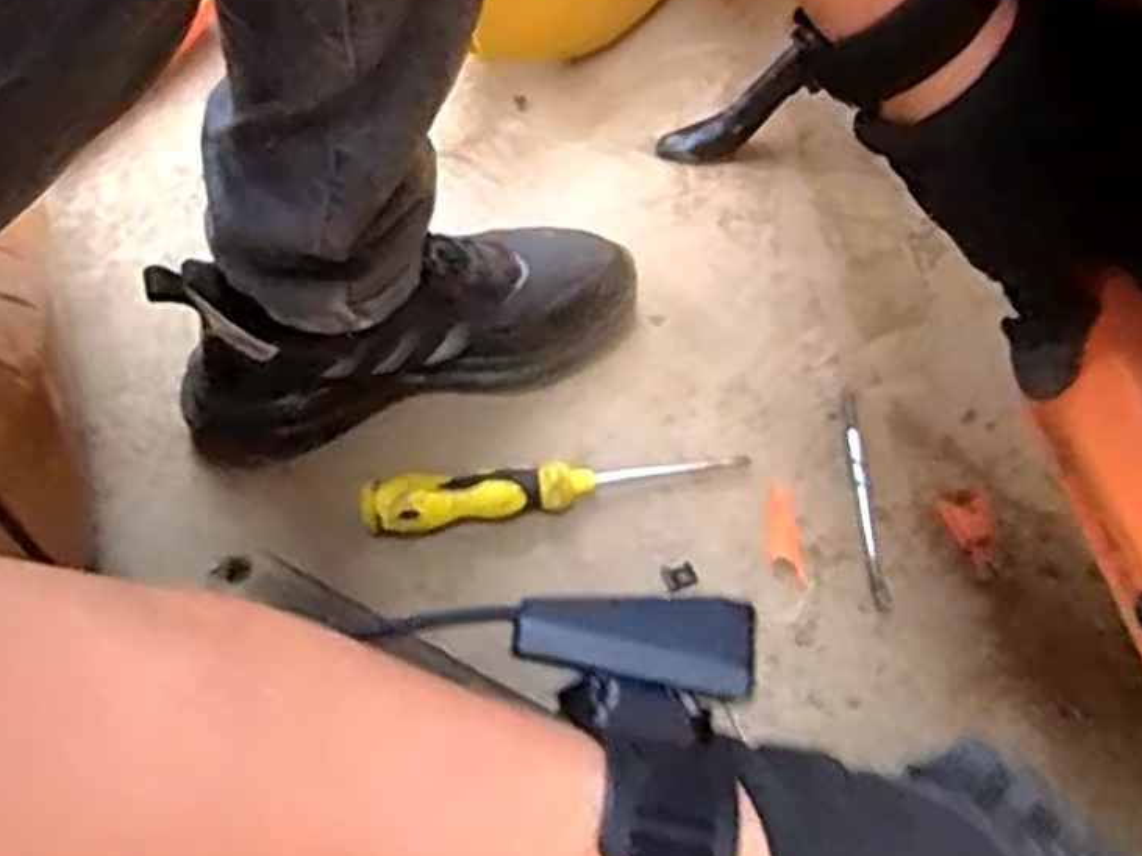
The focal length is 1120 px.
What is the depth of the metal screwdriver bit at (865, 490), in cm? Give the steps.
Edge pixels: (844, 390), (882, 613)
True span across the line of sight ≈ 11.9 cm
Span in the image = √((882 − 844)² + (613 − 390)²) = 226 px
Depth = focal length × true span / span in the image = 1120 × 11.9 / 226 = 59.0 cm
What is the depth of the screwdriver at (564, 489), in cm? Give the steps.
Edge pixels: (359, 494), (748, 464)
True span across the line of sight ≈ 20.5 cm
Span in the image = √((748 − 359)² + (494 − 464)²) = 390 px
Depth = focal length × true span / span in the image = 1120 × 20.5 / 390 = 58.9 cm
